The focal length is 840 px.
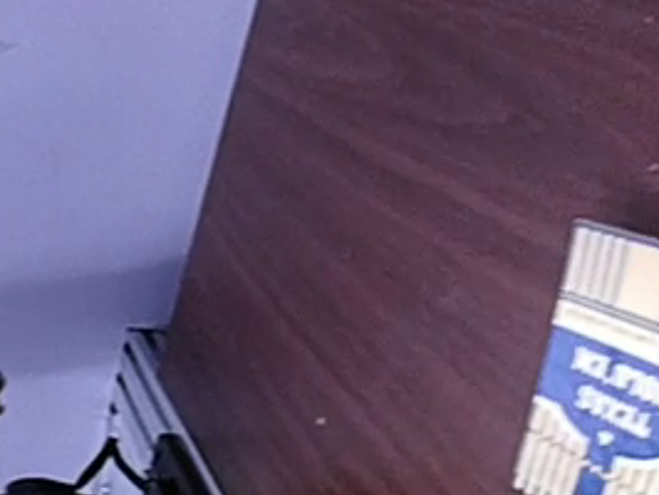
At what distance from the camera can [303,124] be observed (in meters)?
0.46

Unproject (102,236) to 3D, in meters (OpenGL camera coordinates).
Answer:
(-0.168, 0.009, -0.611)

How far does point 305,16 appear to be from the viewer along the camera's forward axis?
461 mm

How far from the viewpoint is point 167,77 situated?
576mm

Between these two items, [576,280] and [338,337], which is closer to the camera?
[576,280]

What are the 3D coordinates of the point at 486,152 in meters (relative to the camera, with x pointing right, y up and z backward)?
(0.062, 0.038, -0.329)

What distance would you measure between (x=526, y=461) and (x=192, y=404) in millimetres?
320

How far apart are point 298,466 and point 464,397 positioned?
0.13 m

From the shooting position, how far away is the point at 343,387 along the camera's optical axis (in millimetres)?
397

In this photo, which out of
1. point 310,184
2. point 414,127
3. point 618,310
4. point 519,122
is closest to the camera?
point 618,310

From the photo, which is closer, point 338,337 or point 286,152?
point 338,337

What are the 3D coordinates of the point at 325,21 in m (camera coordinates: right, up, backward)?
(-0.001, 0.122, -0.445)

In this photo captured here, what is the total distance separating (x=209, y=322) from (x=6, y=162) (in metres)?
0.18

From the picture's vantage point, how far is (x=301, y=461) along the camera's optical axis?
1.384 feet

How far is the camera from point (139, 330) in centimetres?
65.8

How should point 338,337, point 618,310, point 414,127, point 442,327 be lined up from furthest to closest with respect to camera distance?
point 338,337 → point 414,127 → point 442,327 → point 618,310

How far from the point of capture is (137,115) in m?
0.58

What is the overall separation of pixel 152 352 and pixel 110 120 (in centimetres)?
18.0

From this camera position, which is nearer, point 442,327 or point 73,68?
point 442,327

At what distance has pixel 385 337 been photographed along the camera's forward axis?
37.3cm

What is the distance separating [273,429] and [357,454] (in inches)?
3.19

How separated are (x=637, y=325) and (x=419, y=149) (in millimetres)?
154

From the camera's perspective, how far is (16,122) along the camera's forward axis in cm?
54.5
